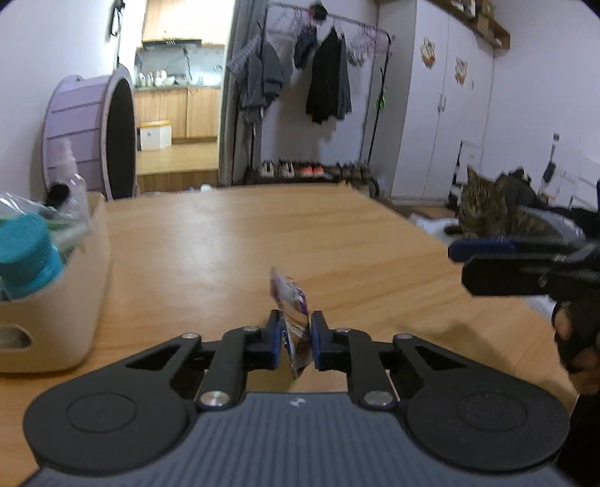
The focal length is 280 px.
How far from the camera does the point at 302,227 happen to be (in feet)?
1.253

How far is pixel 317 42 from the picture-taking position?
147.8 centimetres

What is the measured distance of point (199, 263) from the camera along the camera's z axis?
0.909ft

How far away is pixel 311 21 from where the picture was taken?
1524 mm

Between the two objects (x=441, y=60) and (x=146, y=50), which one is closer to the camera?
(x=441, y=60)

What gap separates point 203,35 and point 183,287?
384.0 centimetres

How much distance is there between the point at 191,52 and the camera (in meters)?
2.881

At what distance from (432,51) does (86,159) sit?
235.2cm

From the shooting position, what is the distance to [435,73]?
1.688 metres

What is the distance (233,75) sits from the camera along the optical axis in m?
1.519

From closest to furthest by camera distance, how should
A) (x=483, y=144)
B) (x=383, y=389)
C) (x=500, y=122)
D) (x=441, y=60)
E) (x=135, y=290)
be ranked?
(x=383, y=389), (x=135, y=290), (x=441, y=60), (x=500, y=122), (x=483, y=144)

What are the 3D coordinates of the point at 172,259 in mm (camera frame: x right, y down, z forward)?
(-132, 8, 277)

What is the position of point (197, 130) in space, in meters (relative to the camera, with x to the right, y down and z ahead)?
(-1.235, -1.500, 3.087)

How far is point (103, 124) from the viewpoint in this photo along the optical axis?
0.742 metres

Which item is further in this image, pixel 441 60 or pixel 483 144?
pixel 483 144

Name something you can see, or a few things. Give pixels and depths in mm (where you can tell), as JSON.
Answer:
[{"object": "purple snack packet", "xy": [294, 318], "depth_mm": 144}, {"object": "cream storage bin", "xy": [63, 300], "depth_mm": 121}, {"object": "teal-capped jar", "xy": [29, 255]}, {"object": "tabby cat", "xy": [487, 209], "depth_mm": 537}, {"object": "dark glove", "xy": [577, 337]}]

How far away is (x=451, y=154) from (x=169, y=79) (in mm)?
3309

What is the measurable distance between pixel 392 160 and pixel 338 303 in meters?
2.046
